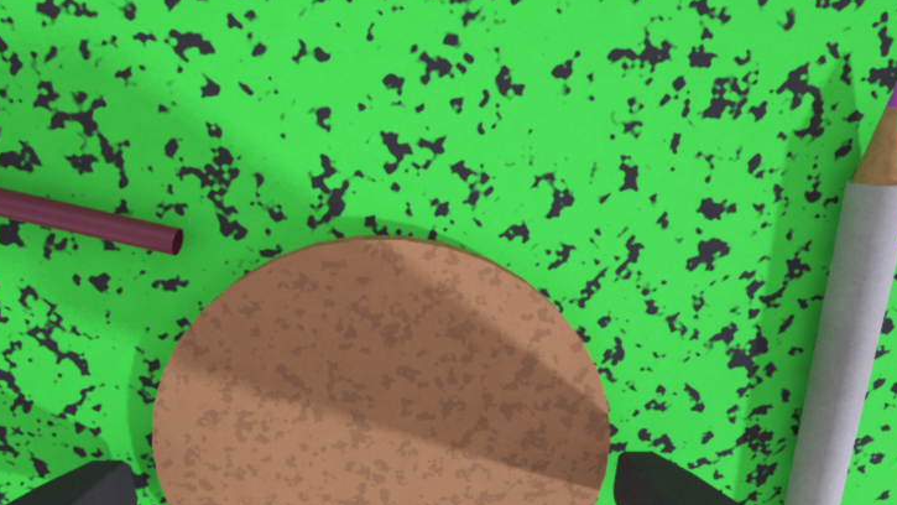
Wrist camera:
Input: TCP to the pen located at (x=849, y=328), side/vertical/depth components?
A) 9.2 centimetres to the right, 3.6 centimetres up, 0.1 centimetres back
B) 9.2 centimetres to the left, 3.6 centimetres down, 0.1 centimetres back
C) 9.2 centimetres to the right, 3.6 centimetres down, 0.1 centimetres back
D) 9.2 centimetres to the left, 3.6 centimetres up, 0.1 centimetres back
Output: A
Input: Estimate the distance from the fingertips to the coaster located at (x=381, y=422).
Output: 1.4 centimetres
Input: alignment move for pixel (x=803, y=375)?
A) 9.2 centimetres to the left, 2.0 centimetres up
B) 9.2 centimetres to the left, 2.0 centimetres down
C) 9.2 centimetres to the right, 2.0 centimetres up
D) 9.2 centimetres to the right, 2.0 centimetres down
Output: C
